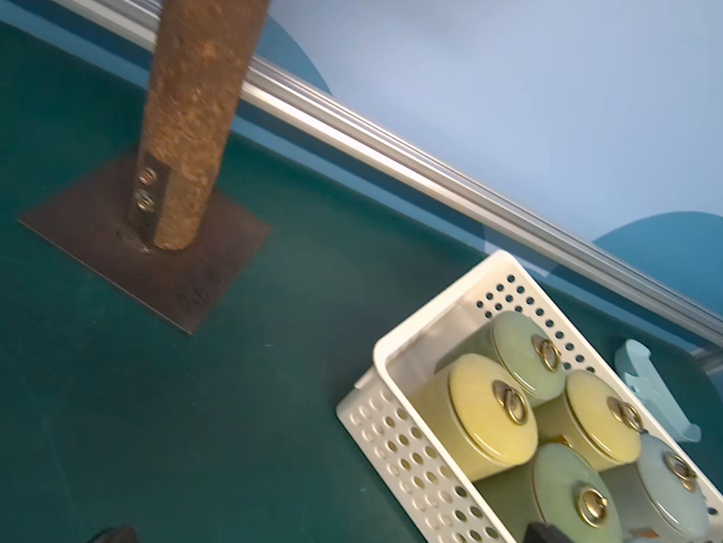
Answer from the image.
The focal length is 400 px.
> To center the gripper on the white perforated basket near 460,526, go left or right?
To line up with the white perforated basket near 460,526, the gripper must shift right.
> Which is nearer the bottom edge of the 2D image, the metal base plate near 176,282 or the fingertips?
The fingertips are nearer the bottom of the 2D image than the metal base plate near 176,282.
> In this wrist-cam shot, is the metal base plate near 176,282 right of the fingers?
No.
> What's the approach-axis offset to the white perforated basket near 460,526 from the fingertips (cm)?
Along the tool axis, the white perforated basket near 460,526 sits beyond the tool tip by 11.2 cm.
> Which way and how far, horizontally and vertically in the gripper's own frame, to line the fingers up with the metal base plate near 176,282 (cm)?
To line the gripper up with the metal base plate near 176,282 in its own frame, it should move 12.0 cm to the left and 3.4 cm down.
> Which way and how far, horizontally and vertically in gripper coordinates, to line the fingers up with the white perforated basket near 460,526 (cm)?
Aligning the claw with the white perforated basket near 460,526 in gripper coordinates takes 8.5 cm to the right and 15.2 cm down.
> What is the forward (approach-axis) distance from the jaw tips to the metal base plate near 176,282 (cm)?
Along the gripper's pointing direction, the metal base plate near 176,282 lies ahead of the fingertips by 21.7 cm.
